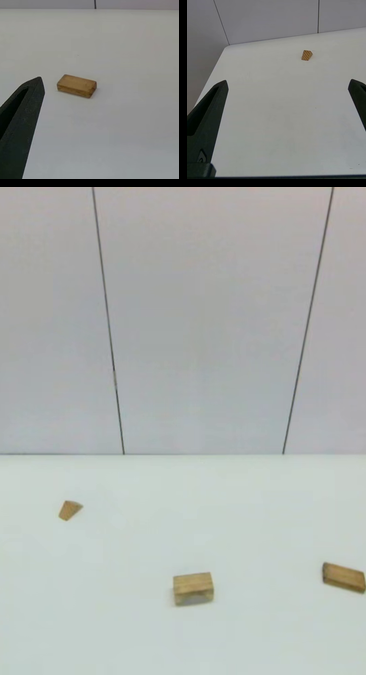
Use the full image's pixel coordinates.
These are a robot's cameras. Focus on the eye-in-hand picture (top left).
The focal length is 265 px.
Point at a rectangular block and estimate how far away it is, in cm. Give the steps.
Location: (76, 85)
Endpoints: (58, 81), (95, 90)
Apparent size = √((95 - 58)² + (90 - 81)²) = 38 px
True size ≈ 5.9 cm
Depth = focal length × true size / apparent size = 265 × 5.9 / 38 = 41.1 cm
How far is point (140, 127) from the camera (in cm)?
35.5
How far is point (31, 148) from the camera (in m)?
0.328
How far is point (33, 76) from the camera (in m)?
0.443
